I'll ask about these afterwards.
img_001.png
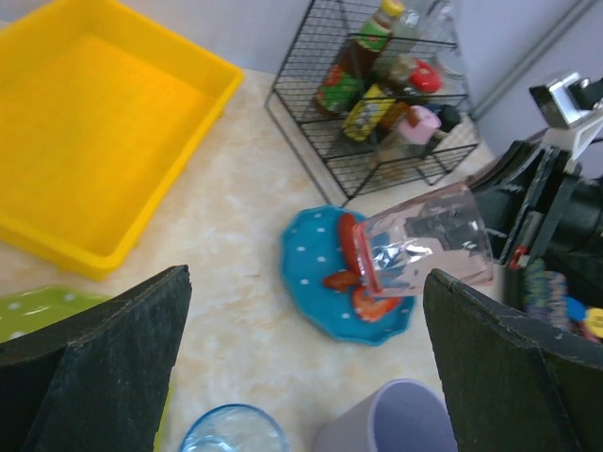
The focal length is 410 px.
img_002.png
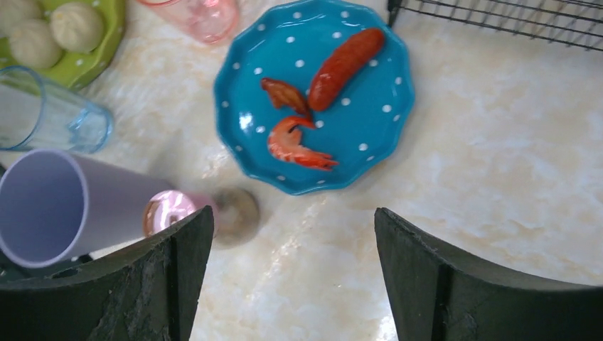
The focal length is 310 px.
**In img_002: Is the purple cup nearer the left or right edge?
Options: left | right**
left

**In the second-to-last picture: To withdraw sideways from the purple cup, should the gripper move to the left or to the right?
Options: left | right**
left

